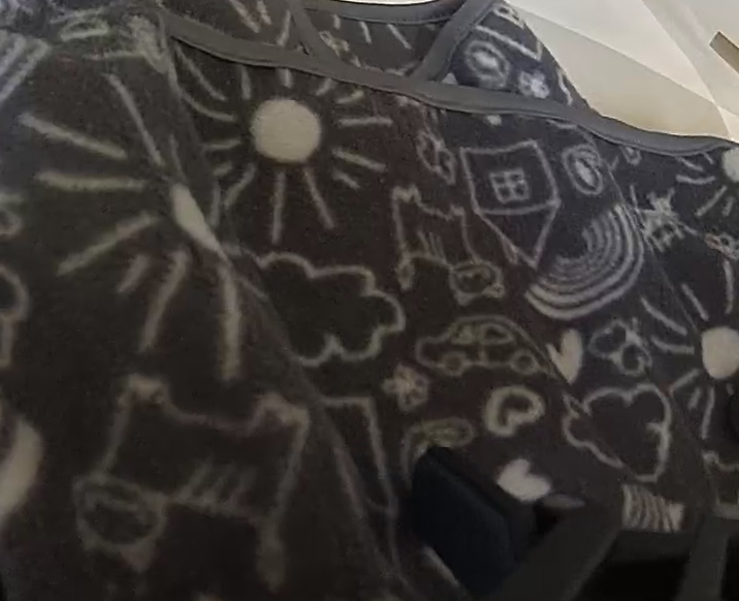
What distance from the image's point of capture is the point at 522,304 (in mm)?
188

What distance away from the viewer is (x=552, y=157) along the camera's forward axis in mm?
209

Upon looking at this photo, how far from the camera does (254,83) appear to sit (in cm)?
17.4

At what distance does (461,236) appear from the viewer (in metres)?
0.187

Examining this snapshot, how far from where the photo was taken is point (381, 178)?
0.590 feet

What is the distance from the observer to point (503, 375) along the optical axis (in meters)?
0.174

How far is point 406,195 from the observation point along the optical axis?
181 mm

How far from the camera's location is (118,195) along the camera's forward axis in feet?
0.352
